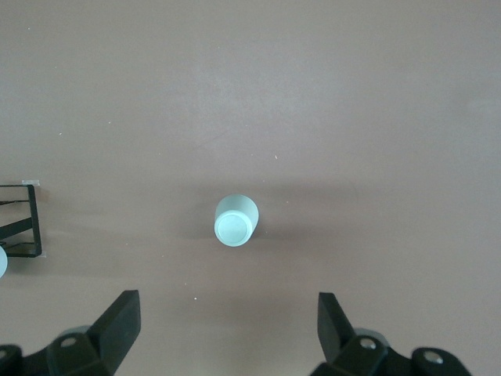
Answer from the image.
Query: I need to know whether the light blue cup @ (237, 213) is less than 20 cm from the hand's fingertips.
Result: Nope
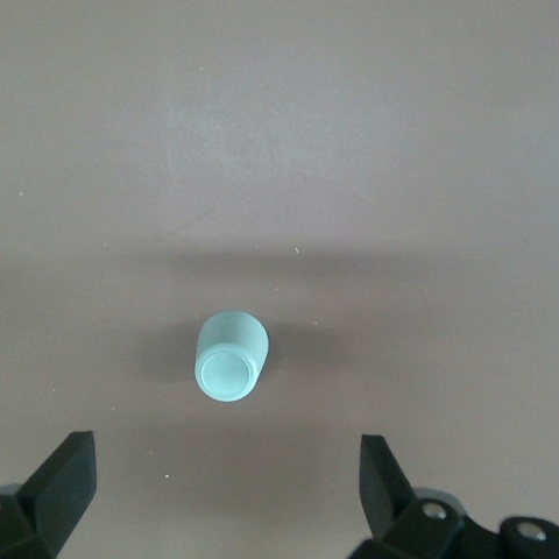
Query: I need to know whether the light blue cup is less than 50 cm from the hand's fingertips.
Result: Yep
